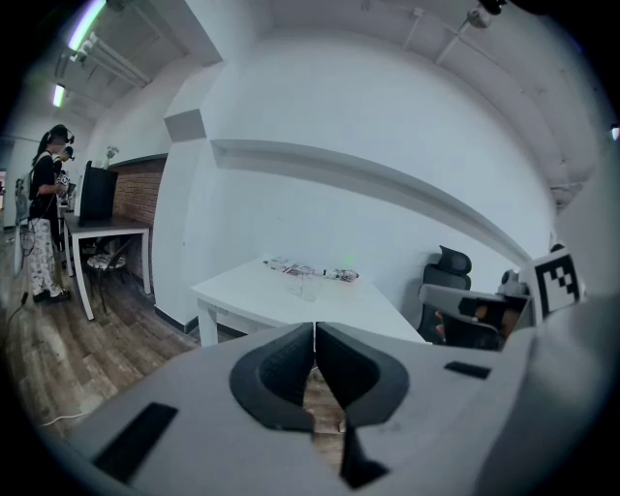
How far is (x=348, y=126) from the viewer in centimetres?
69.4

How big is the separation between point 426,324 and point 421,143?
1.152 m

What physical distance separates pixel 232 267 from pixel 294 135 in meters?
0.972

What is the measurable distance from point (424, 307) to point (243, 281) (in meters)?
1.046

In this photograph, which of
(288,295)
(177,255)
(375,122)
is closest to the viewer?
(288,295)

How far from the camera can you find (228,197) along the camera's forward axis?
0.931 m

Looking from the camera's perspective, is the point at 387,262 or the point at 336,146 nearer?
the point at 336,146

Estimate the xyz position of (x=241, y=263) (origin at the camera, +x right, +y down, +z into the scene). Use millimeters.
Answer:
(-499, 105, 985)

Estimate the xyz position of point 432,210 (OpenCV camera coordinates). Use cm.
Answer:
(88.7, -27.7, 87.6)

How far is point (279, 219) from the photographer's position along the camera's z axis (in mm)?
935

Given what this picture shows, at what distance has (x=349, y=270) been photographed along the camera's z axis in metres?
0.926

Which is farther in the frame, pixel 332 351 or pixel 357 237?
pixel 357 237

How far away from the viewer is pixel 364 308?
57.4cm

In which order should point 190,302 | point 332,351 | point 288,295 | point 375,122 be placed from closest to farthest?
point 332,351
point 288,295
point 375,122
point 190,302

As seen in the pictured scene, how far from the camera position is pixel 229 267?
995 mm

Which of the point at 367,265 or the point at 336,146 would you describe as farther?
the point at 367,265

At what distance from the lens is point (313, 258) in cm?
95.6

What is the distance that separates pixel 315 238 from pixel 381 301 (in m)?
0.537

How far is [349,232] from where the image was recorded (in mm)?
925

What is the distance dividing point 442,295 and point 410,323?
1.216m

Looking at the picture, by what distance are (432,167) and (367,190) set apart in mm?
460

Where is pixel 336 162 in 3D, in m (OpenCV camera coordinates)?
(0.161, -0.551, 0.848)

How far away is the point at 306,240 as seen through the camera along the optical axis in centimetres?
94.4
